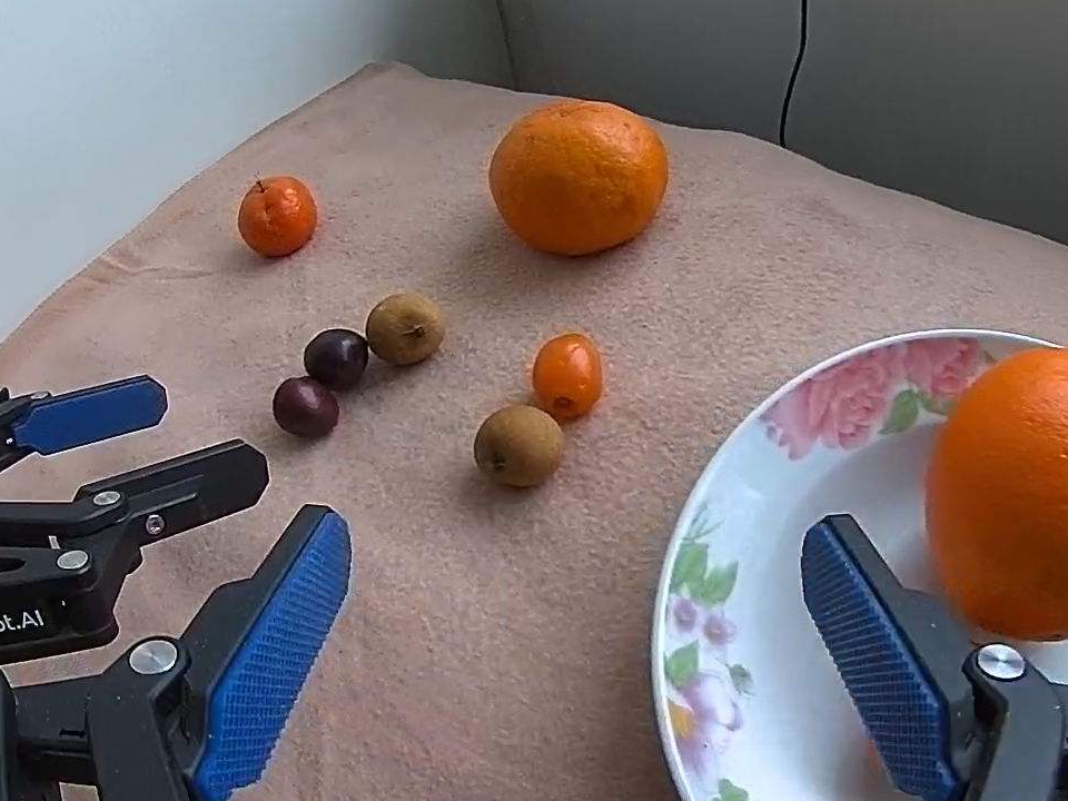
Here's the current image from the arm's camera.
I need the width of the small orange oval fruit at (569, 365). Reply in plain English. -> 0.9 in wide.
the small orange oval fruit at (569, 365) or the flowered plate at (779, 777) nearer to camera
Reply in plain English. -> Should be the flowered plate.
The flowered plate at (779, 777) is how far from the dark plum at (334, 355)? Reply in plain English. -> The distance is about 7.8 in.
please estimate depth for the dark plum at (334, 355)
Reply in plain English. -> Roughly 9.4 in.
